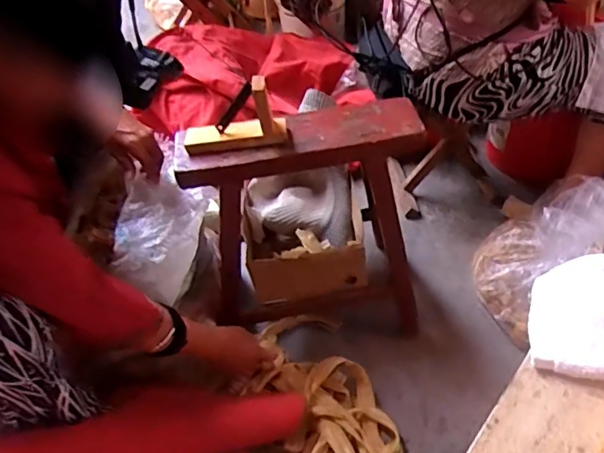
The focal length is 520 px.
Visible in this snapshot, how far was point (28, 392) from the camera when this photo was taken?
0.636 meters

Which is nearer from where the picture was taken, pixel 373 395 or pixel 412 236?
pixel 373 395

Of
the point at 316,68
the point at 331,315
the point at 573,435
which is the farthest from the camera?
the point at 316,68

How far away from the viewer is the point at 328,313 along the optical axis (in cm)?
102.5

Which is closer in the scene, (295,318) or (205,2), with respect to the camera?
(295,318)

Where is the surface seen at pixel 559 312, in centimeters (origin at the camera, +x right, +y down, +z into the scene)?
(25.6, 8.5, 49.7)

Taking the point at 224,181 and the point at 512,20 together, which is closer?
the point at 224,181

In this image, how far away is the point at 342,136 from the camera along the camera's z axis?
809 mm

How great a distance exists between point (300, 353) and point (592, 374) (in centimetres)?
64.0

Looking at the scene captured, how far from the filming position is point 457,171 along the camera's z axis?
134.1 cm

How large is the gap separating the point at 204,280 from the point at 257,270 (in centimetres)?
13.6

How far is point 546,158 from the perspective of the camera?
1.219m

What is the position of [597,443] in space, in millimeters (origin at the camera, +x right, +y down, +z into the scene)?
(243, 179, 408)

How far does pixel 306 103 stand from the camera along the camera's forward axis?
3.198 feet

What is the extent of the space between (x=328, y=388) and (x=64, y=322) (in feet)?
1.478

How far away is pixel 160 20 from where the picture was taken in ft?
7.272

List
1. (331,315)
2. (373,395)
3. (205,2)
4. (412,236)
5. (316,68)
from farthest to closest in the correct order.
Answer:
(205,2), (316,68), (412,236), (331,315), (373,395)

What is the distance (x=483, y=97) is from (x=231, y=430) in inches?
29.00

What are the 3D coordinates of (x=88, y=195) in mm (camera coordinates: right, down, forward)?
(-359, -52, 901)

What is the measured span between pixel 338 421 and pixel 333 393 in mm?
71

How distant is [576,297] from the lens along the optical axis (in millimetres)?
502

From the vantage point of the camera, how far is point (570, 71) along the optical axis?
942mm

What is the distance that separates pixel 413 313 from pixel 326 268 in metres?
0.218
